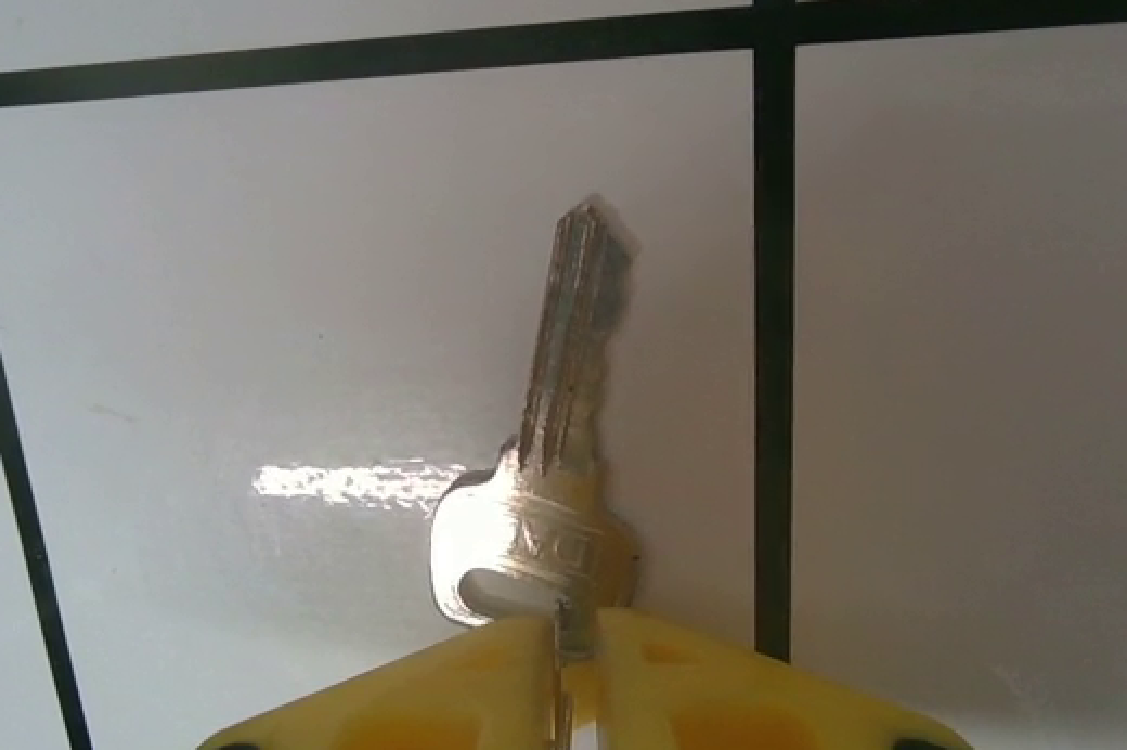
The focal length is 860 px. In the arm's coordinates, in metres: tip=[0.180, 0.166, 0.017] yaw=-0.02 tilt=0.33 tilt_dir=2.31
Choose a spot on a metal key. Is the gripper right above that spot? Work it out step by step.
Metal key: pixel (560, 438)
Spot straight below the gripper: (588, 614)
Error right in the image ~ -0.002 m
Error up in the image ~ 0.021 m
Image right, in the arm's axes = (cos(yaw), sin(yaw)) = (cos(-0.02), sin(-0.02)) = (1.000, -0.020)
Image up, in the arm's axes = (-sin(yaw), cos(yaw)) = (0.020, 1.000)
Move = error right * image right + error up * image up = -0.002 * (1.000, -0.020) + 0.021 * (0.020, 1.000) = (-0.002, 0.021) m
Target = tip + move = (0.180, 0.166) + (-0.002, 0.021) = (0.178, 0.187) m
Length of the move = sqrt((-0.002)**2 + 0.021**2) = 0.021 m
Lined up (within 0.02 m)? 0.021 >= 0.02, so no
